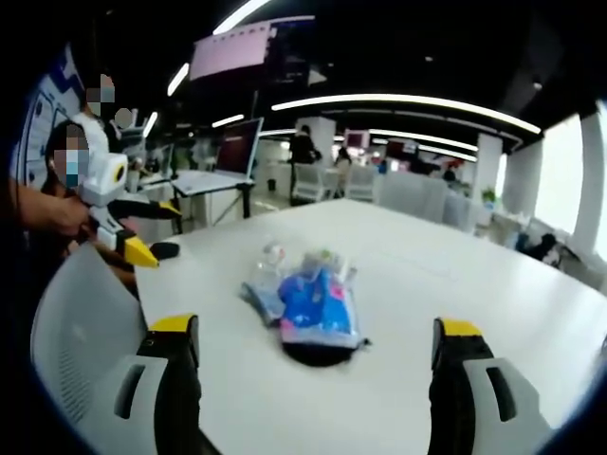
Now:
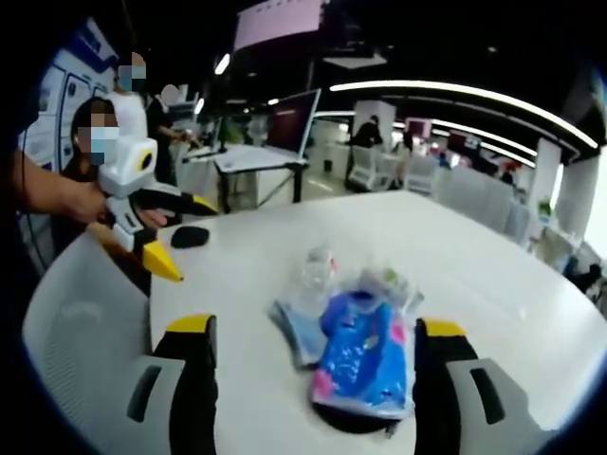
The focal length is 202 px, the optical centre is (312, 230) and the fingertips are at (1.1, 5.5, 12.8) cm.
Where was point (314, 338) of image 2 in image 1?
[276, 304]
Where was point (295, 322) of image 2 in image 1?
[260, 295]
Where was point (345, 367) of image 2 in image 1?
[301, 316]
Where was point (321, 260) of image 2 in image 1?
[272, 252]
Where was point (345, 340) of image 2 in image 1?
[298, 300]
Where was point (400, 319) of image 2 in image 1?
[338, 282]
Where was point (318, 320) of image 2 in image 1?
[276, 293]
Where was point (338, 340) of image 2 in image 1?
[293, 301]
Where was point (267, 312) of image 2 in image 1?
[236, 293]
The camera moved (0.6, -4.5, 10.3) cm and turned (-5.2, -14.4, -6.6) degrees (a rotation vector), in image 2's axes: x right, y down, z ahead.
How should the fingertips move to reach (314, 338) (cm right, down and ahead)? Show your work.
In image 1: (276, 304)
Lens distortion: too large to triangulate
Depth by eye: about 22.5 cm
Right of the camera: about 0.2 cm
Down from the camera: about 13.5 cm
Offset = (right, down, depth) - fingertips = (0.2, 13.5, 22.5) - (1.1, 5.5, 12.8) = (-0.9, 8.0, 9.7) cm
Is that point where the fingertips would close? no
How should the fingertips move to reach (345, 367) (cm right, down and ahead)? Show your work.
In image 1: (301, 316)
Lens distortion: too large to triangulate
Depth by eye: about 17.2 cm
Right of the camera: about 3.4 cm
Down from the camera: about 14.2 cm
Offset = (right, down, depth) - fingertips = (3.4, 14.2, 17.2) - (1.1, 5.5, 12.8) = (2.3, 8.7, 4.4) cm
Is that point where the fingertips would close? no
